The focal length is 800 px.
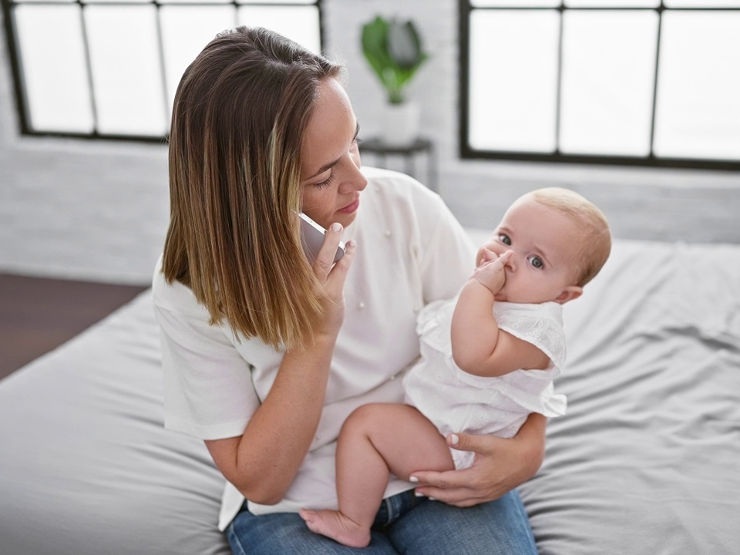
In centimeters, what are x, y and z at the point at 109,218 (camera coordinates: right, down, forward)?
(-133, -30, 415)

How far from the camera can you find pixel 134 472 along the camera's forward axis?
1559 millimetres

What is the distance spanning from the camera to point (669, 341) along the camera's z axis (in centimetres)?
192

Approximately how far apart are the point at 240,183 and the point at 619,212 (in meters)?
2.67

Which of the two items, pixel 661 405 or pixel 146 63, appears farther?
pixel 146 63

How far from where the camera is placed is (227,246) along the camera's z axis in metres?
1.18

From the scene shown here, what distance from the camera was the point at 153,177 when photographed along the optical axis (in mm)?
3994

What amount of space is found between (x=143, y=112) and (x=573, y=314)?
284 centimetres

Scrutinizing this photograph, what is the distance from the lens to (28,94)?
4.21 meters

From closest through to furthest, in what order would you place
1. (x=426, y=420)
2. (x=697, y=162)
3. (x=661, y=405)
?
(x=426, y=420)
(x=661, y=405)
(x=697, y=162)

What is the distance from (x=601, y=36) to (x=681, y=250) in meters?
1.42

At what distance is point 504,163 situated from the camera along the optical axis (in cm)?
364

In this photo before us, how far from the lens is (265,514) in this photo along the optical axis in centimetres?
136

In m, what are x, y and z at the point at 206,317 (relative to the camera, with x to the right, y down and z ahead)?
(-0.25, 0.06, 1.25)

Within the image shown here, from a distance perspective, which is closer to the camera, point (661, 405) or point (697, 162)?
point (661, 405)

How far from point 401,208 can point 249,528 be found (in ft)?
2.01

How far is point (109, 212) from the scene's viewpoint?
414 cm

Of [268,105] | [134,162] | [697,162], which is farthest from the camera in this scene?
[134,162]

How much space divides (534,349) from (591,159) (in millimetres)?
2441

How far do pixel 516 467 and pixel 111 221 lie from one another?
3.32m

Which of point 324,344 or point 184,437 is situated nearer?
point 324,344

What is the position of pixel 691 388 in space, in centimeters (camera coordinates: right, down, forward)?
(72, 25, 175)

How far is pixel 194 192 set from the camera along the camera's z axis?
1150 mm
